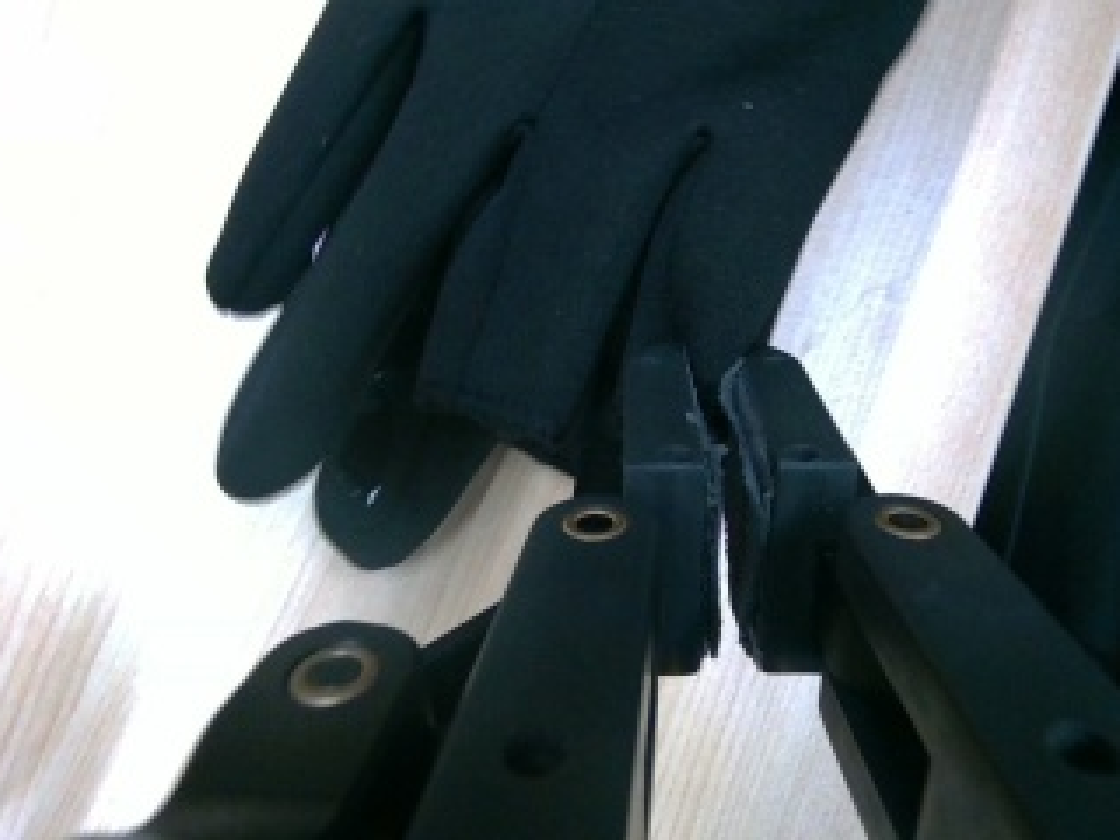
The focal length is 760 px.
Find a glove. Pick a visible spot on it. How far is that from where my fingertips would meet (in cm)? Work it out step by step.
Where the fingertips would meet: pixel (688, 387), depth ≈ 10.8 cm
Glove: pixel (537, 176), depth ≈ 16.8 cm
Forward = object depth - fingertip depth = 16.8 - 10.8 = 6.0 cm
Right of the fingertips ≈ -3.1 cm
Down from the fingertips ≈ -4.9 cm
Distance = √(forward² + right² + down²) = √(6.0² + (-3.1)² + (-4.9)²) = 8.3 cm
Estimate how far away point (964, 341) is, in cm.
18.5
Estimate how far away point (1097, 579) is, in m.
0.198
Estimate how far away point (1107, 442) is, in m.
0.201
